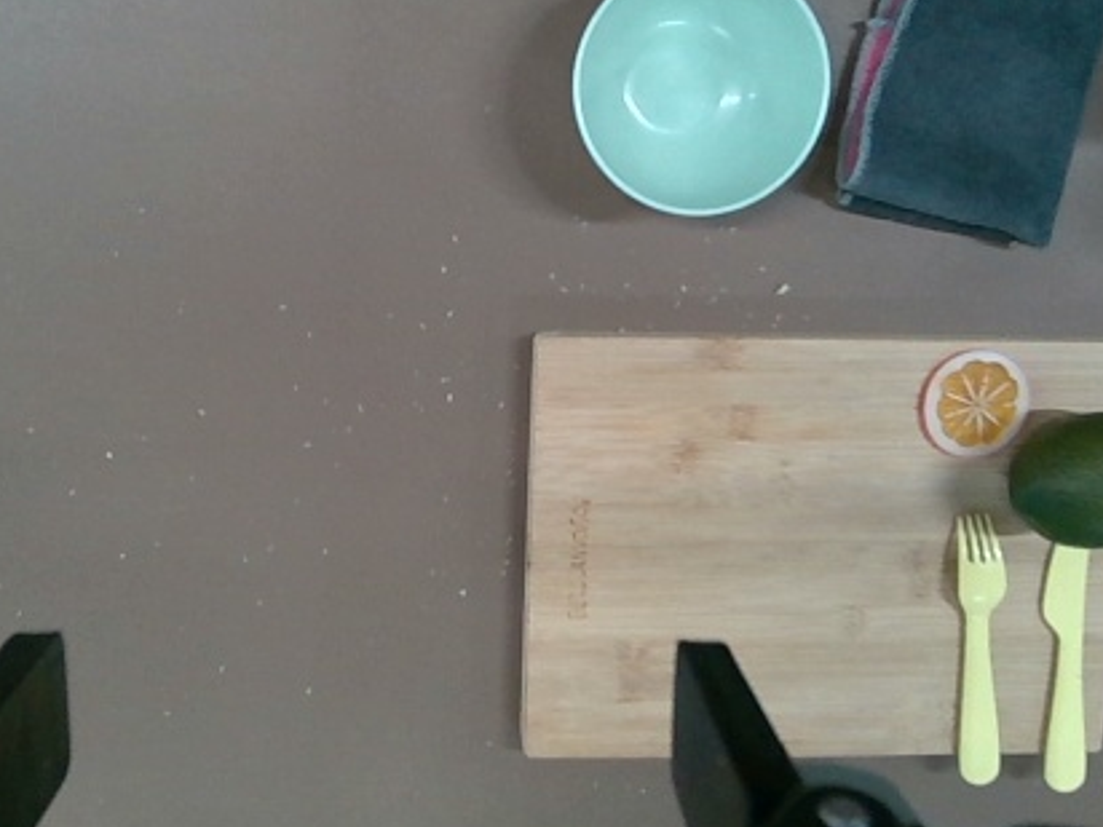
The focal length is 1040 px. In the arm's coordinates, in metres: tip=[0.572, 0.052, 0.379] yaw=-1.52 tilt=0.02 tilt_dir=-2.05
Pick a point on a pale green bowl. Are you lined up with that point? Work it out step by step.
Pale green bowl: at (700, 70)
Going straight down, the gripper lands at: (406, 310)
Error right in the picture ≈ 0.146 m
Error up in the picture ≈ 0.121 m
Picture right, in the arm's axes = (cos(yaw), sin(yaw)) = (cos(-1.52), sin(-1.52)) = (0.051, -0.999)
Picture up, in the arm's axes = (-sin(yaw), cos(yaw)) = (0.999, 0.051)
Move = error right × picture right + error up × picture up = 0.146 × (0.051, -0.999) + 0.121 × (0.999, 0.051) = (0.128, -0.140) m
Target = tip + move = (0.572, 0.052) + (0.128, -0.140) = (0.700, -0.088) m
Distance to move = √(0.128² + (-0.140)²) = 0.190 m
Lined up (within 0.02 m)? 0.190 ≥ 0.02, so no
